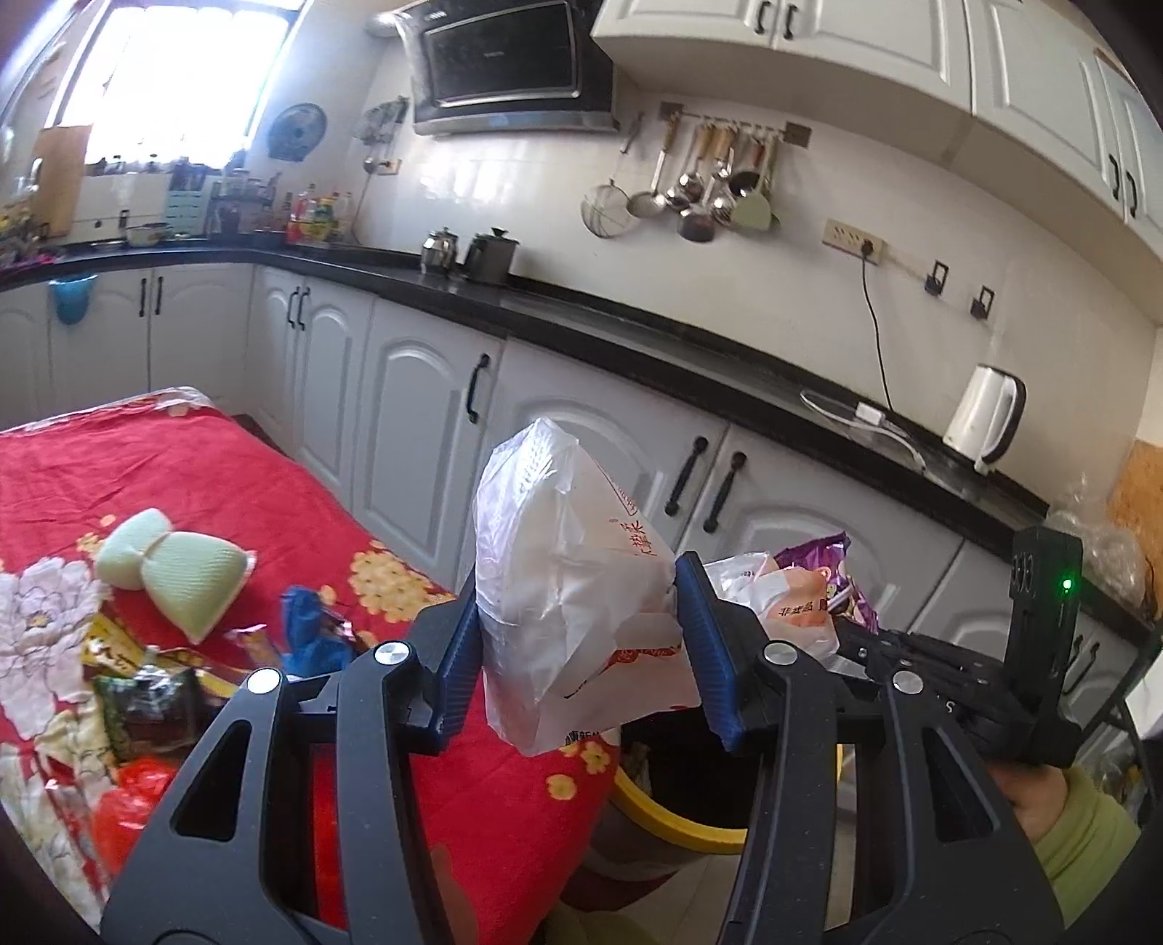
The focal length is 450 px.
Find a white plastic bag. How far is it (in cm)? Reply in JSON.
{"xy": [575, 582], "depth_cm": 9.6}
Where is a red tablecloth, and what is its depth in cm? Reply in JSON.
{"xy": [240, 480], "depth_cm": 34.5}
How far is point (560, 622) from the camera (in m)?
0.093
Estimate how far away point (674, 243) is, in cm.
109.2
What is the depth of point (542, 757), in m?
0.222
